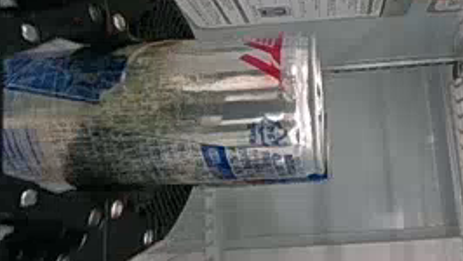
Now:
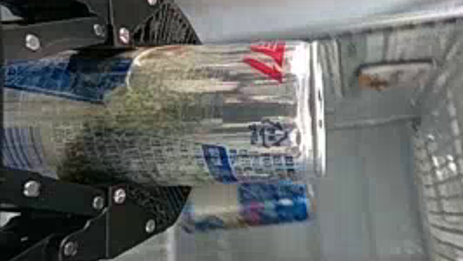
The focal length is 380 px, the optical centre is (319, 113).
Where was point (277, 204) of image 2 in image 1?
hidden
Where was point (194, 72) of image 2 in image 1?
moved
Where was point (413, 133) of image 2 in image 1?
[452, 81]
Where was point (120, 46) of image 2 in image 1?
moved
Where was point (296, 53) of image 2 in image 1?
moved
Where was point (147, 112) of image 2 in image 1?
moved
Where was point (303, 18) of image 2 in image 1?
out of view
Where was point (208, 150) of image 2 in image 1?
moved
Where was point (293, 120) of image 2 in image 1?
moved
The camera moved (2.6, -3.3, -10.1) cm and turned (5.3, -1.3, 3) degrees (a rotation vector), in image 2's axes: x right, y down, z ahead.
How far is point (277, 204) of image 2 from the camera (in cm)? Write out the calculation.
Same point in image 1: hidden, so can't triangulate
Depth: about 36.9 cm
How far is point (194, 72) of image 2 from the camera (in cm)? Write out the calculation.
Same point in image 1: it moved, so can't triangulate
Depth: about 13.3 cm
